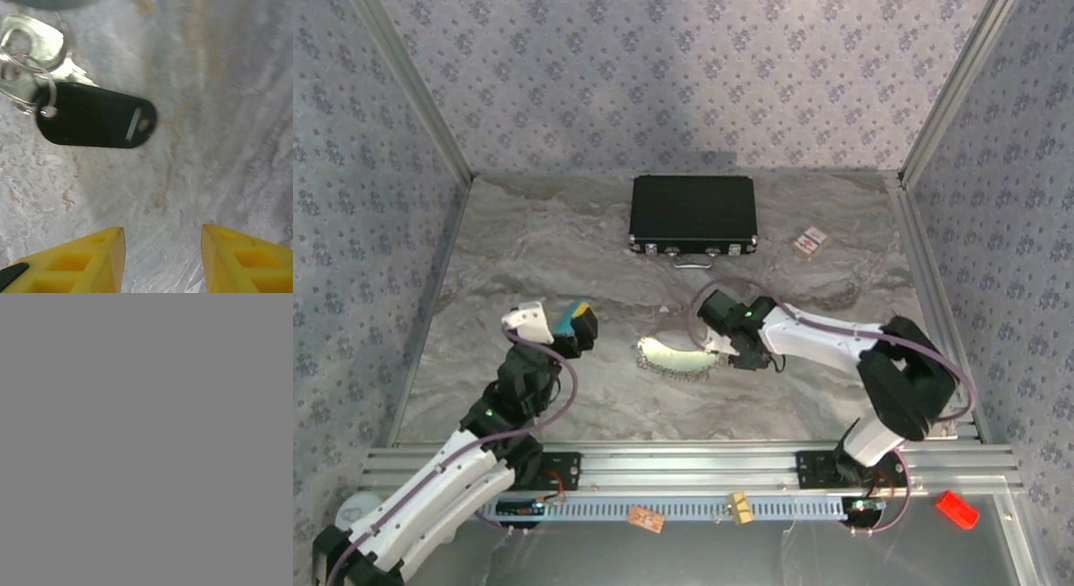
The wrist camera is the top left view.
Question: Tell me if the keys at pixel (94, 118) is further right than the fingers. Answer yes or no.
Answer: no

